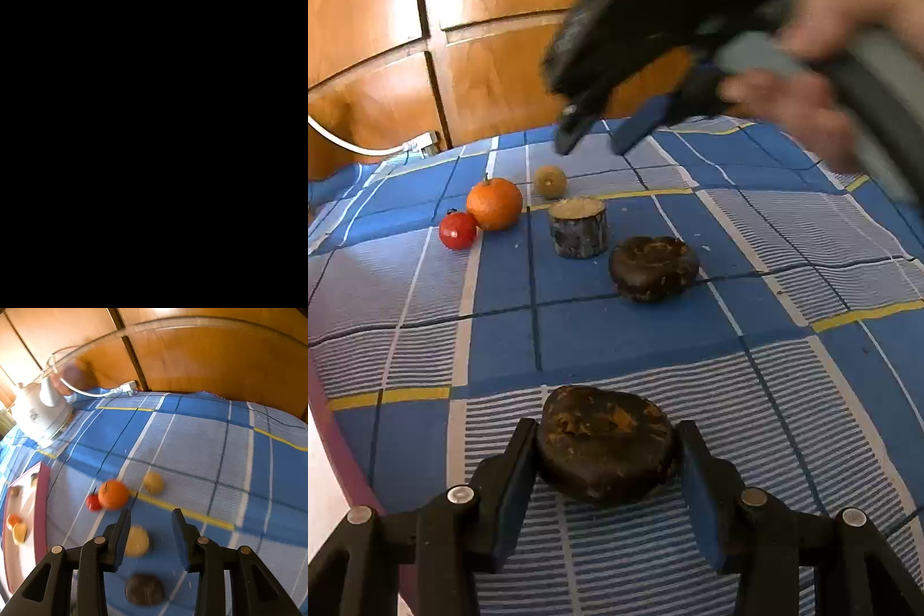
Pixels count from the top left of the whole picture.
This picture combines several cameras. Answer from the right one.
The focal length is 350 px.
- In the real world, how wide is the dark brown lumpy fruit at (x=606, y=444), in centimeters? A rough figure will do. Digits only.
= 4
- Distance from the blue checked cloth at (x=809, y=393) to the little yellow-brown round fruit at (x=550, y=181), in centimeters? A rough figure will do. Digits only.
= 22
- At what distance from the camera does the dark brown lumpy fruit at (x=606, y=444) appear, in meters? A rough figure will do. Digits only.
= 0.10
